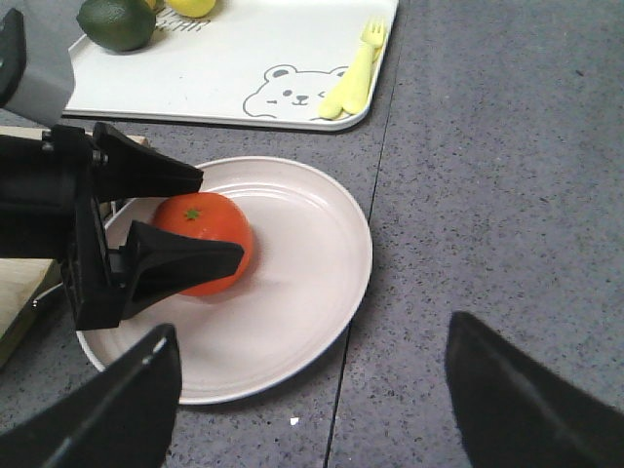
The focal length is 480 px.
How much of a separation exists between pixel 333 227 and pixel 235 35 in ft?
1.108

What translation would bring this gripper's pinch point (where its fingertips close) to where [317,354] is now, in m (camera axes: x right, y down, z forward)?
(0.002, 0.040, 0.146)

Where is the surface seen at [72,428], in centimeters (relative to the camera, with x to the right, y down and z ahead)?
(-3.5, 3.0, 7.2)

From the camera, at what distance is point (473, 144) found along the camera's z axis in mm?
400

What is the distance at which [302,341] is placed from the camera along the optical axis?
0.955 feet

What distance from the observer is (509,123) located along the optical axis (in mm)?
413

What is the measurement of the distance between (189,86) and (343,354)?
346 millimetres

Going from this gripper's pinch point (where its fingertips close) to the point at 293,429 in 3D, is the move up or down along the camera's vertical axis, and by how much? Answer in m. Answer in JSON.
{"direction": "down", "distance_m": 0.082}

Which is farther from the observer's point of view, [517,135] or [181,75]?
[181,75]

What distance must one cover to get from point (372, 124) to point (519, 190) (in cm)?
14.0

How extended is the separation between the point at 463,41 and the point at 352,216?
0.953 ft

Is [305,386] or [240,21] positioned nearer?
[305,386]

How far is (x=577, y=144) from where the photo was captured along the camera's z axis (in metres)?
0.385

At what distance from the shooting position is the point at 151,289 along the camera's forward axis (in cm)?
24.6

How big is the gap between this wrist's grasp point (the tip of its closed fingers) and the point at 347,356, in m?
0.181

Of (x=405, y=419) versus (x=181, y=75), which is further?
(x=181, y=75)

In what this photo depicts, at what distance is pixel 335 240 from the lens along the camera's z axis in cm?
34.0

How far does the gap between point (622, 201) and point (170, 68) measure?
45.3 centimetres

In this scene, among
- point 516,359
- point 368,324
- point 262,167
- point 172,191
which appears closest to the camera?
point 516,359

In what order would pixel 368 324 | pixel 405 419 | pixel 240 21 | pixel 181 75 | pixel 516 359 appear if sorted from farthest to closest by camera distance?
pixel 240 21, pixel 181 75, pixel 368 324, pixel 405 419, pixel 516 359

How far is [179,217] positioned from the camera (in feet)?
0.986

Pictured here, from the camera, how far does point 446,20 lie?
0.542 metres

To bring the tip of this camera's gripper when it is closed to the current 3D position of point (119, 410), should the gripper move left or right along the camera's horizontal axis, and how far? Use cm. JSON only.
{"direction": "left", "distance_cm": 3.5}

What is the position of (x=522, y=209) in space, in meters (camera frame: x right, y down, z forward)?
(0.154, -0.010, 0.348)

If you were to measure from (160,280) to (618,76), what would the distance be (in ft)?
1.428

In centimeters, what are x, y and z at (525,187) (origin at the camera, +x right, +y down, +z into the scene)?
(16.2, -2.6, 36.2)

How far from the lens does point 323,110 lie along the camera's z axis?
44.4 cm
